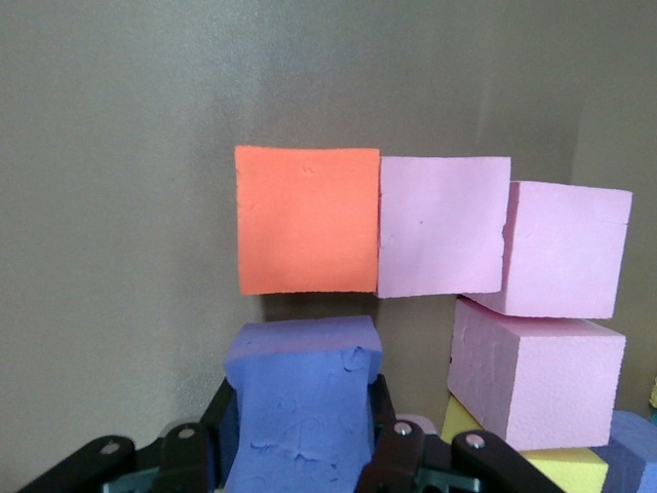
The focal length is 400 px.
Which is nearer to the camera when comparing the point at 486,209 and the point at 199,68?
the point at 486,209

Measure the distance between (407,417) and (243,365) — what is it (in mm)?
145

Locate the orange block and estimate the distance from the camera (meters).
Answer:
(305, 221), 0.165 meters

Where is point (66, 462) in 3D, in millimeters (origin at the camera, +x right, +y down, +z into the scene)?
(-68, 55, 101)

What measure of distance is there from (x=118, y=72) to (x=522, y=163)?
0.756 feet

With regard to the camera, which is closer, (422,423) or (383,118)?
(383,118)

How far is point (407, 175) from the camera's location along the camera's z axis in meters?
0.17

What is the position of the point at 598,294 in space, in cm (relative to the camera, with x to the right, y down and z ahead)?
(13.2, 2.3, 19.3)

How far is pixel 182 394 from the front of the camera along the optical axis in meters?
0.23

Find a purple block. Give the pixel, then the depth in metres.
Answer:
(299, 396), 0.146 metres

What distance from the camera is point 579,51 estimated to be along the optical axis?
235 millimetres

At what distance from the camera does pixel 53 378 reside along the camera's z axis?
218mm

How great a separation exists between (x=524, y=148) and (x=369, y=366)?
172 mm

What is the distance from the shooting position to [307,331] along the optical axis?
172mm

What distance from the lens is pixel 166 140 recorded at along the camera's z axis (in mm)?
208

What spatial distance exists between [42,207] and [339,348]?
0.566 ft

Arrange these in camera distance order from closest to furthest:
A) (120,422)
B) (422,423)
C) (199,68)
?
(199,68) < (120,422) < (422,423)

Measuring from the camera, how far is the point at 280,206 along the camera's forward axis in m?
0.16

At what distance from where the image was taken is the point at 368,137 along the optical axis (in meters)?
0.22
